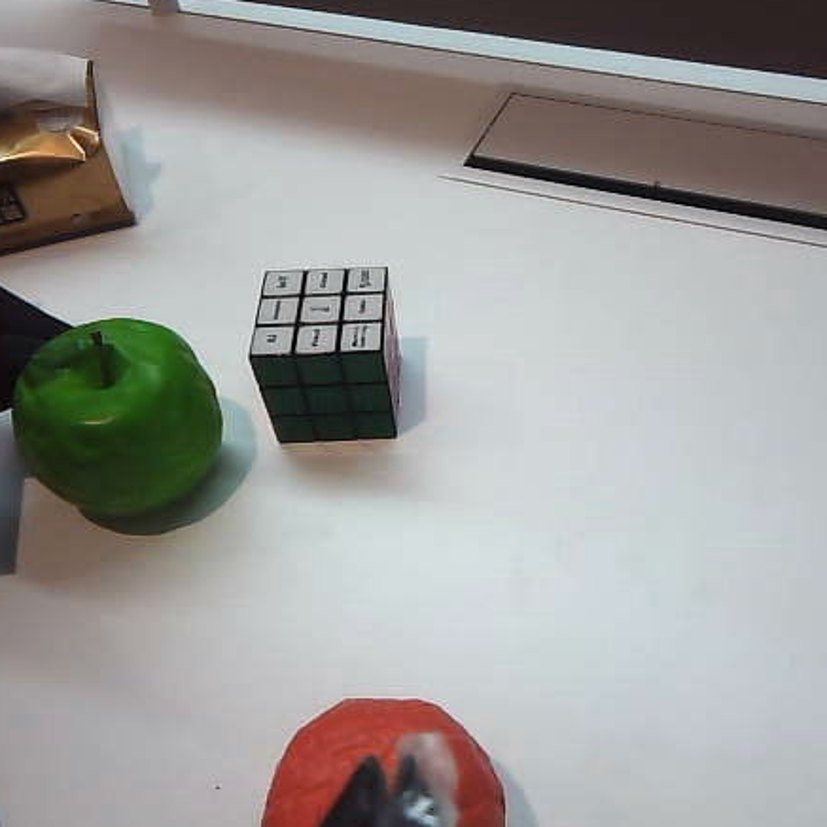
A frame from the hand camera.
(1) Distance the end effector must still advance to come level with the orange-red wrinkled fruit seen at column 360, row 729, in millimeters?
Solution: Around 106 millimeters to go.
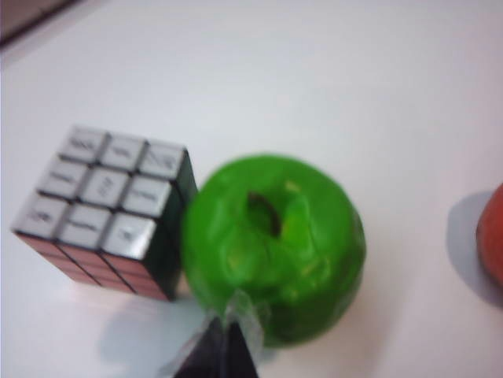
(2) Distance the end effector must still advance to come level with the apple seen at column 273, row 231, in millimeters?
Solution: Around 46 millimeters to go.
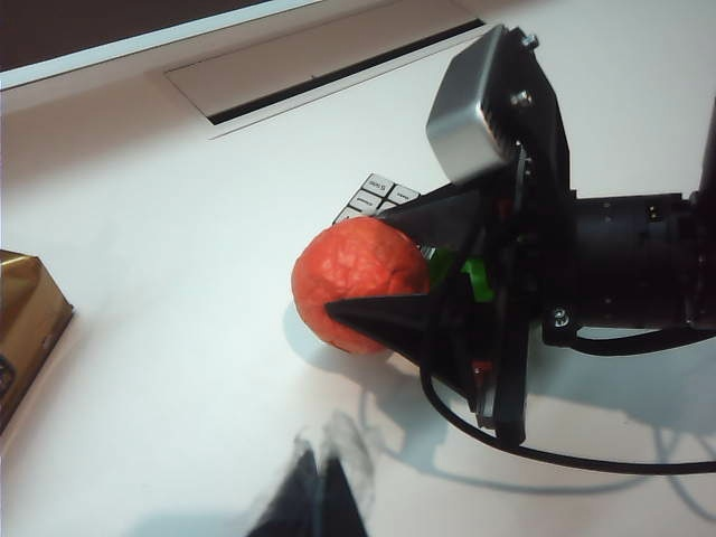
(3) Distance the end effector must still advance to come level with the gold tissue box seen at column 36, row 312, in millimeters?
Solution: Around 167 millimeters to go.
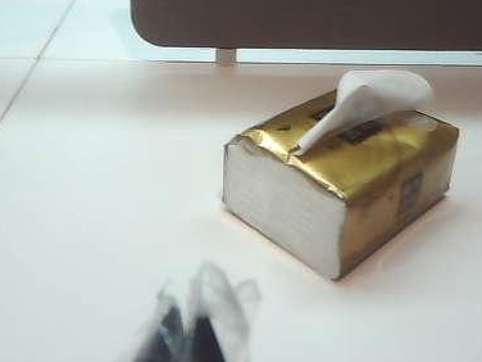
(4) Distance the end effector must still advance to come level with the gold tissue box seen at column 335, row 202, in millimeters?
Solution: Around 193 millimeters to go.
